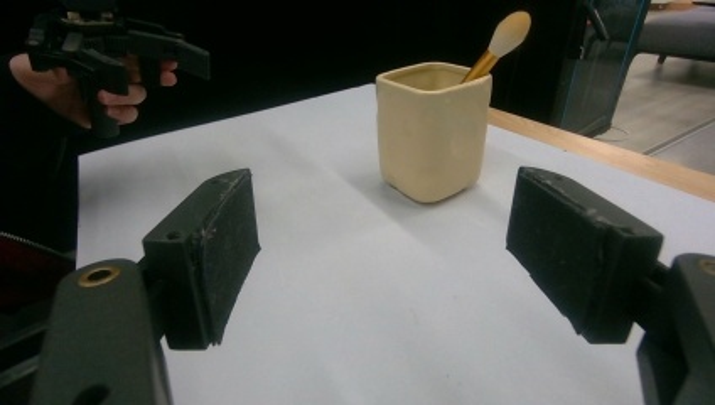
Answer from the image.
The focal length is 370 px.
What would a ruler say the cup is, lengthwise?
around 14.0 centimeters

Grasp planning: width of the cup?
around 9.9 centimeters

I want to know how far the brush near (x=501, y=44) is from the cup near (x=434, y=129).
around 8.7 centimeters

